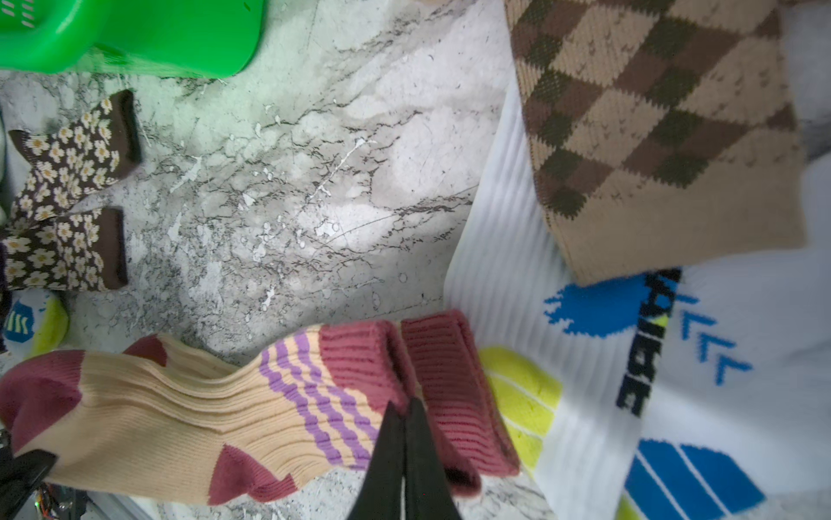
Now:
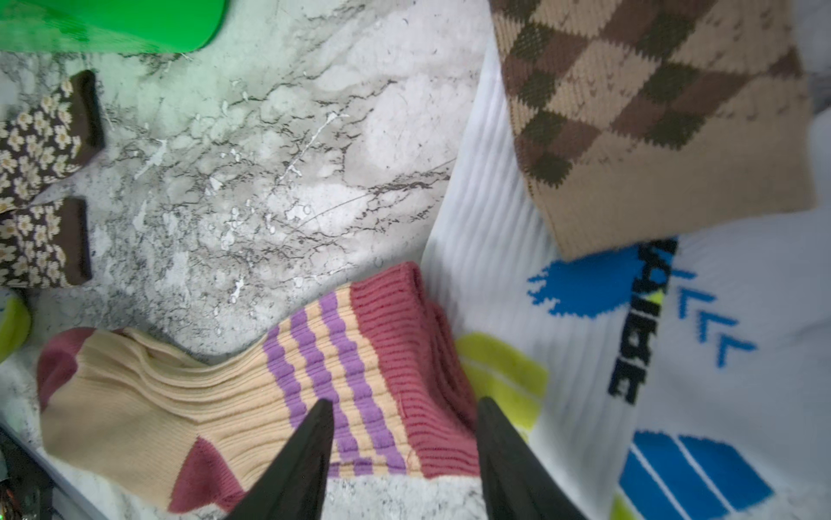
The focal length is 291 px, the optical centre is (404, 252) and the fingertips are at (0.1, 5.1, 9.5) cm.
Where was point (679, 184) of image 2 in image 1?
[684, 220]
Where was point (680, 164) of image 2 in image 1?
[684, 202]
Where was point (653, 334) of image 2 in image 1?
[658, 353]
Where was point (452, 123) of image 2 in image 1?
[473, 152]
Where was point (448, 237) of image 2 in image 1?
[470, 258]
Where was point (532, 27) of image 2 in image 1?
[551, 74]
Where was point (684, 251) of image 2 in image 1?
[687, 278]
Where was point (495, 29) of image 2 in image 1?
[517, 73]
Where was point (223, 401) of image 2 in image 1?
[241, 411]
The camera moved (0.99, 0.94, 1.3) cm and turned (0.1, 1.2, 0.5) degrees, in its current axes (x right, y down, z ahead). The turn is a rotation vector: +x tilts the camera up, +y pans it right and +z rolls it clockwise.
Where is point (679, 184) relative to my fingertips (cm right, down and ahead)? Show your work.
Same point in image 1: (684, 220)
Lens distortion: small
Without the rotation = (684, 220) rotated by (-0.1, -1.2, -0.5) degrees = (672, 219)
Parallax in y = 219 - 184 = 35 px
Pixels from centre = 219 - 252 = -33 px
Depth = (focal length · move down - pixels from centre · move ahead) / parallax = (291 · 0.94 - (-33) · 1.3) / 35 = (273.54 - (-42.9)) / 35 = 316.44 / 35 = 9.0 cm
Right of the camera = (x - centre x) · depth / focal length = (679 - 404) · 9.0 / 291 = 8.5 cm
Down from the camera = (y - centre y) · depth / focal length = (184 - 252) · 9.0 / 291 = -2.1 cm
From the fingertips = (right, down, depth) - fingertips = (8.5, -2.1, 9.0) - (0.1, 5.1, 9.5) = (8.4, -7.2, -0.5) cm
Between the fingers? no
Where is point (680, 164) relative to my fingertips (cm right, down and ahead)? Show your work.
Same point in image 1: (684, 202)
Lens distortion: small
Without the rotation = (684, 202) rotated by (-0.1, -1.2, -0.5) degrees = (672, 201)
Parallax in y = 201 - 164 = 37 px
Pixels from centre = 201 - 252 = -51 px
Depth = (focal length · move down - pixels from centre · move ahead) / parallax = (291 · 0.94 - (-51) · 1.3) / 37 = (273.54 - (-66.3)) / 37 = 339.84 / 37 = 9.2 cm
Right of the camera ≈ 8.8 cm
Down from the camera ≈ -2.6 cm
From the fingertips = (right, down, depth) - fingertips = (8.8, -2.6, 9.2) - (0.1, 5.1, 9.5) = (8.7, -7.7, -0.3) cm
Between the fingers? no
